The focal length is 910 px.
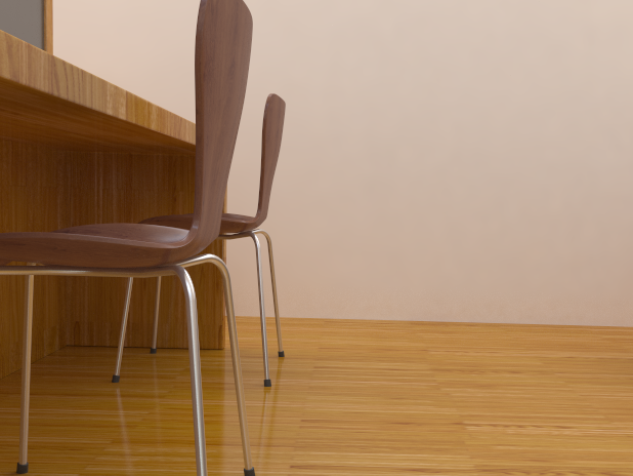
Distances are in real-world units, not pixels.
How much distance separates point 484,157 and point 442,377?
49.9 inches

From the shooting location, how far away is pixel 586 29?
331cm

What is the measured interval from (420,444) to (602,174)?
78.5 inches

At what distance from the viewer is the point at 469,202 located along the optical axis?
3352mm

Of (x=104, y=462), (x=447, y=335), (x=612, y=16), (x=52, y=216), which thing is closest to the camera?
(x=104, y=462)

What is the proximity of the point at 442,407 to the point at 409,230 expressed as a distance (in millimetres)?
1476

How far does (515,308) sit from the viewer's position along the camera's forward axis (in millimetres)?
3361

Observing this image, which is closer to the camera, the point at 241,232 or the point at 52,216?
the point at 241,232

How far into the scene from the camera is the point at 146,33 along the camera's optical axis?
3376 millimetres

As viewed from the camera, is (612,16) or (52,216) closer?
(52,216)

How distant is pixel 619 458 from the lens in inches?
61.9

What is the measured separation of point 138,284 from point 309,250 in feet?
2.93

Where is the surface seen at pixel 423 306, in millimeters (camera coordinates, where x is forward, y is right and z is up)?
(3375, 401, -255)

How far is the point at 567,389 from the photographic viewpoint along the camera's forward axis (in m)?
2.17

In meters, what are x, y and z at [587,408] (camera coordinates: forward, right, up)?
(1.96, 0.60, -0.38)

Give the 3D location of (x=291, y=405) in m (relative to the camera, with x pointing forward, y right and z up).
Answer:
(1.94, -0.05, -0.36)

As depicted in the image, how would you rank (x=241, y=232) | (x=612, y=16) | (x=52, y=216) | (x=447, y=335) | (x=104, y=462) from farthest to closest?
(x=612, y=16) > (x=447, y=335) > (x=52, y=216) > (x=241, y=232) > (x=104, y=462)

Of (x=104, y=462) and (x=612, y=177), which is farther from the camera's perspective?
(x=612, y=177)

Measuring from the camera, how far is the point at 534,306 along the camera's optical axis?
3.36 m

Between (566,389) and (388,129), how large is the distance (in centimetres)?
145

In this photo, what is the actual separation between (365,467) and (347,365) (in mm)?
933

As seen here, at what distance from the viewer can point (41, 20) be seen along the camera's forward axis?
2.57 metres

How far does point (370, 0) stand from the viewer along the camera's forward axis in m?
3.34
